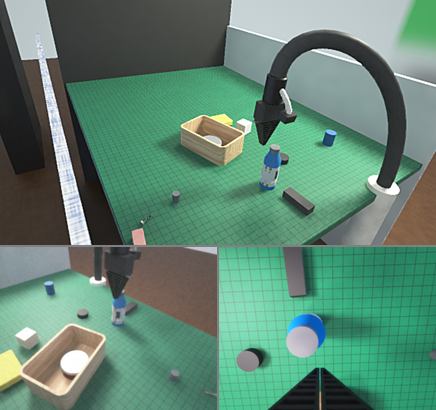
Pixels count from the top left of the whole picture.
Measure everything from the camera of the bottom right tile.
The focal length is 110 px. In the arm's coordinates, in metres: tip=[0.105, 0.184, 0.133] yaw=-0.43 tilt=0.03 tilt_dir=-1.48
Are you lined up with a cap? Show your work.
Cap: pixel (249, 359)
Going straight down, the gripper lands at: (318, 342)
Offset right in the picture ≈ -0.146 m
Offset up in the picture ≈ -0.031 m
Picture right, in the arm's axes = (cos(yaw), sin(yaw)) = (cos(-0.43), sin(-0.43)) = (0.909, -0.417)
Picture up, in the arm's axes = (-sin(yaw), cos(yaw)) = (0.417, 0.909)
Move = offset right * picture right + offset up * picture up = -0.146 * (0.909, -0.417) + (-0.031) * (0.417, 0.909) = (-0.146, 0.033) m
Target = tip + move = (0.105, 0.184) + (-0.146, 0.033) = (-0.041, 0.217) m
Distance to move = sqrt((-0.146)^2 + 0.033^2) = 0.150 m
Lined up (within 0.02 m)? 0.150 >= 0.02, so no
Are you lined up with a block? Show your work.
Block: pixel (295, 271)
Going straight down, the gripper lands at: (318, 342)
Offset right in the picture ≈ -0.041 m
Offset up in the picture ≈ 0.138 m
Picture right, in the arm's axes = (cos(yaw), sin(yaw)) = (cos(-0.43), sin(-0.43)) = (0.909, -0.417)
Picture up, in the arm's axes = (-sin(yaw), cos(yaw)) = (0.417, 0.909)
Move = offset right * picture right + offset up * picture up = -0.041 * (0.909, -0.417) + 0.138 * (0.417, 0.909) = (0.020, 0.143) m
Target = tip + move = (0.105, 0.184) + (0.020, 0.143) = (0.125, 0.327) m
Distance to move = sqrt(0.020^2 + 0.143^2) = 0.144 m
Lined up (within 0.02 m)? 0.144 >= 0.02, so no
